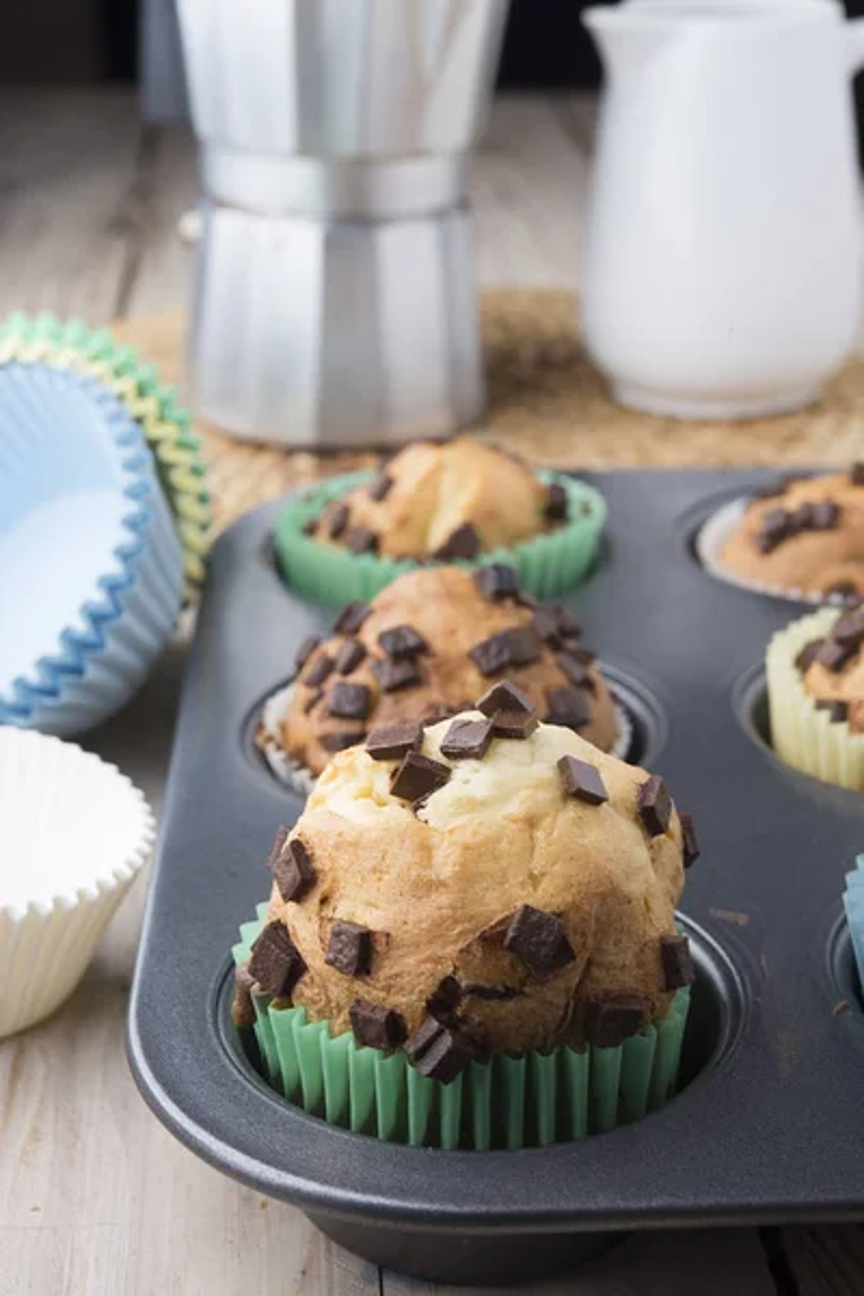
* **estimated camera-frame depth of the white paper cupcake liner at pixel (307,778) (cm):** 57.1
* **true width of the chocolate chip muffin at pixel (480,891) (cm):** 6.3
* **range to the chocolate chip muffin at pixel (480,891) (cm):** 44.9
